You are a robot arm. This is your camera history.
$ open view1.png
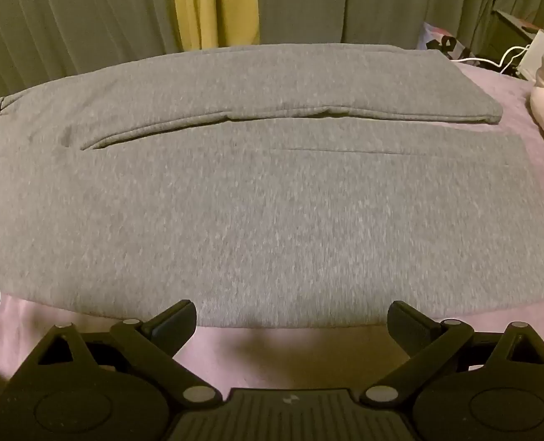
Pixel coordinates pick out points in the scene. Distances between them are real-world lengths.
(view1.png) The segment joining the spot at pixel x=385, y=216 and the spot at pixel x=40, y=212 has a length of 43.8 cm.
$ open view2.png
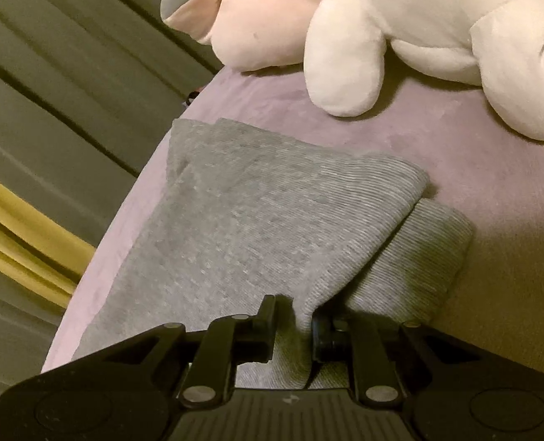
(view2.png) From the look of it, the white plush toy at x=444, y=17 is 11.7 cm from the camera.
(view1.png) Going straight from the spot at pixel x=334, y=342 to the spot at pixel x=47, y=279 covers 32.8 cm.
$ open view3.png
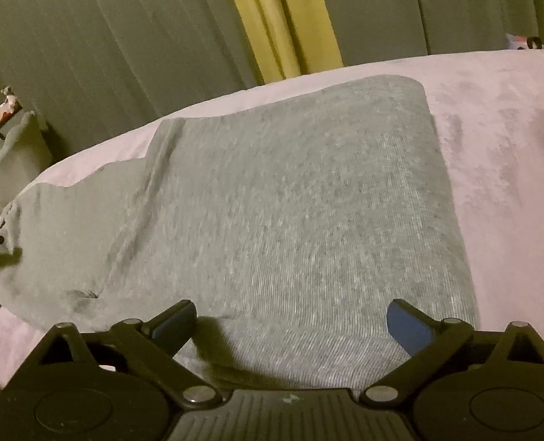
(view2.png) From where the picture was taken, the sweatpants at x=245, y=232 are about 16.9 cm away.
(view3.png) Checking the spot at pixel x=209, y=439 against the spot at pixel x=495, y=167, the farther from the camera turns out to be the spot at pixel x=495, y=167.
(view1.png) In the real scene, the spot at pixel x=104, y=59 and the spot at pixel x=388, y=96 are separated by 120.5 cm, point to point.
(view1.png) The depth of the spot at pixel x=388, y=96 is 39.5 cm.
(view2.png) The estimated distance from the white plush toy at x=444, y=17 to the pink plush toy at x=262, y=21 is 18.4 cm.
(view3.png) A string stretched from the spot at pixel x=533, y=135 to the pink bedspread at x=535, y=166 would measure 4.3 cm.
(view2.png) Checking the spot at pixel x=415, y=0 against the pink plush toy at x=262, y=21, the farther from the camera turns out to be the pink plush toy at x=262, y=21.
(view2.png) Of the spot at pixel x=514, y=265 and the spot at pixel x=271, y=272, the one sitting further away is the spot at pixel x=271, y=272.
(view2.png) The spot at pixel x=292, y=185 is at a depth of 16.2 cm.
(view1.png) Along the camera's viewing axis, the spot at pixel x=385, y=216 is 31.7 cm out.
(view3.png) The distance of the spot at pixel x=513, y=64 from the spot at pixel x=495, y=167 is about 23.0 cm.
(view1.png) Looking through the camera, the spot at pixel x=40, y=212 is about 33.5 cm away.
